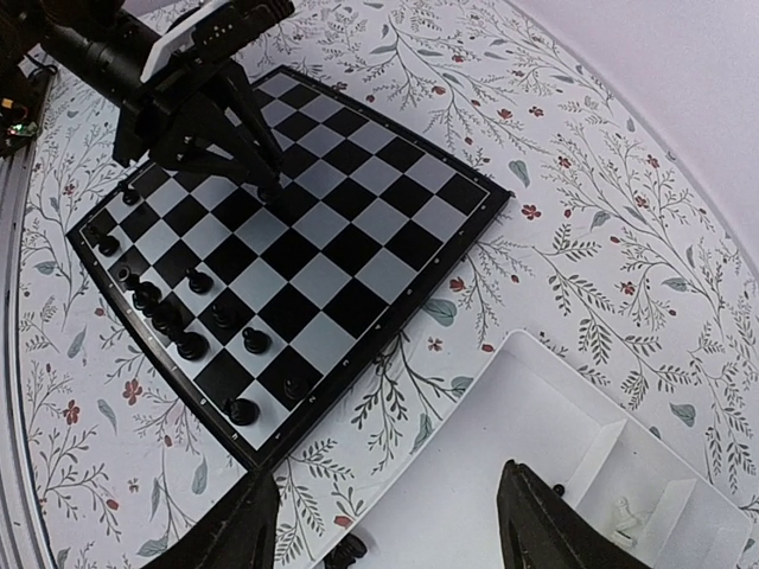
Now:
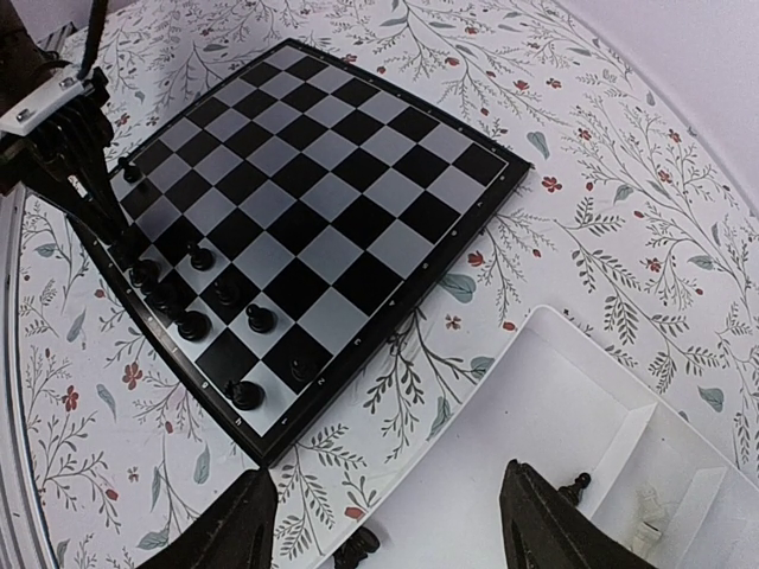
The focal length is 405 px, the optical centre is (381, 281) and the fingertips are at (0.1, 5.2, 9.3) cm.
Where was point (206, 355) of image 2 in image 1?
[204, 373]
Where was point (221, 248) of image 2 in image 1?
[217, 272]
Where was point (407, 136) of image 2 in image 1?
[394, 167]
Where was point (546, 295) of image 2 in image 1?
[523, 319]
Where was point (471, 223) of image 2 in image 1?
[453, 251]
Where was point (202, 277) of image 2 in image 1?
[199, 300]
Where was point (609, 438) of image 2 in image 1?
[581, 452]
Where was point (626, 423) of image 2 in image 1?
[598, 438]
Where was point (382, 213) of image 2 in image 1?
[369, 242]
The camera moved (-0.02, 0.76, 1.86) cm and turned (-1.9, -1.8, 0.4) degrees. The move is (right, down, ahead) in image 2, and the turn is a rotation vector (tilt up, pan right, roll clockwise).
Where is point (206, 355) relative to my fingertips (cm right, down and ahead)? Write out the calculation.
In image 1: (204, 373)
Lens distortion: too large to triangulate
Estimated depth ≈ 23.2 cm
Right of the camera ≈ -10.8 cm
Down from the camera ≈ 4.5 cm
From the fingertips = (right, down, depth) − fingertips = (-10.8, 4.5, 23.2) − (0.1, 5.2, 9.3) = (-10.9, -0.7, 13.9) cm
Would closing now pinch that exact spot? no
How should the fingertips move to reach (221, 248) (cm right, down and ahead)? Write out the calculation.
In image 1: (217, 272)
Lens distortion: too large to triangulate
Estimated depth ≈ 26.2 cm
Right of the camera ≈ -10.9 cm
Down from the camera ≈ -2.3 cm
From the fingertips = (right, down, depth) − fingertips = (-10.9, -2.3, 26.2) − (0.1, 5.2, 9.3) = (-11.0, -7.5, 16.9) cm
Would closing now pinch that exact spot? no
